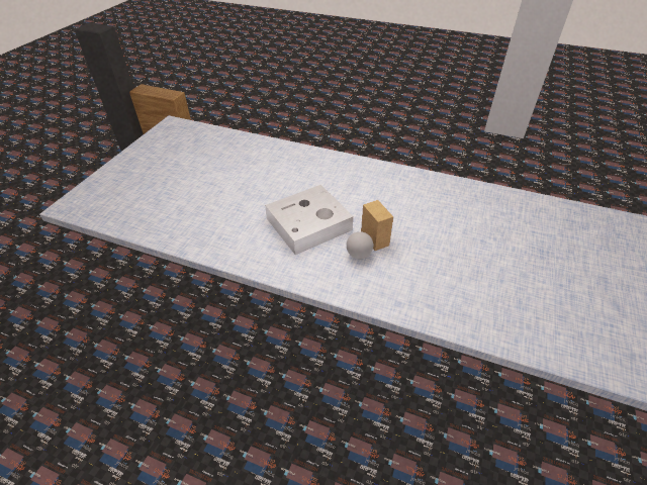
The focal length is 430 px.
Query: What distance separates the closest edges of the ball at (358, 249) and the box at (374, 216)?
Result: 10 mm.
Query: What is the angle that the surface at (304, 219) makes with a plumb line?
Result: 89 deg.
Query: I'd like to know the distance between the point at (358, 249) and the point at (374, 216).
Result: 96 mm.
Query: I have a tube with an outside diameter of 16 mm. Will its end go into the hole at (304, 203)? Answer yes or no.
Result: Yes.
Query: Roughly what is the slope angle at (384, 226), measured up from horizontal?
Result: 90 deg.
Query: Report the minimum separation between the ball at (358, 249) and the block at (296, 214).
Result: 55 mm.
